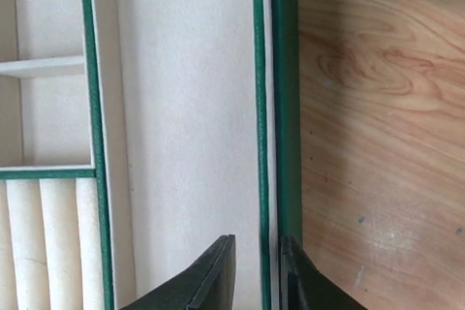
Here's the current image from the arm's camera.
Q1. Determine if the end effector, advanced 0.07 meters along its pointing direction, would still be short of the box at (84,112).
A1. no

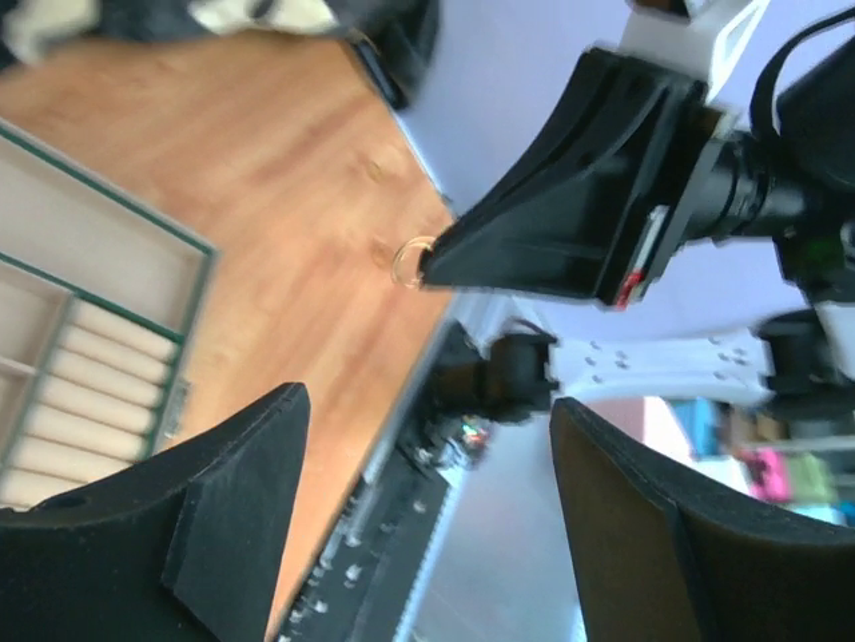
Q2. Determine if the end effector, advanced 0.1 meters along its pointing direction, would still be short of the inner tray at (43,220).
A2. yes

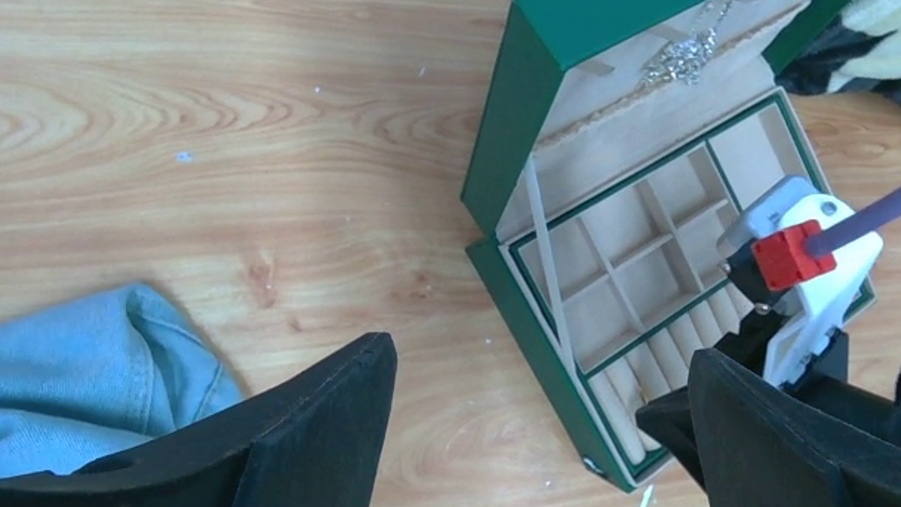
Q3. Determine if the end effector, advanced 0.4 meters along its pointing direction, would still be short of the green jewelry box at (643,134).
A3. no

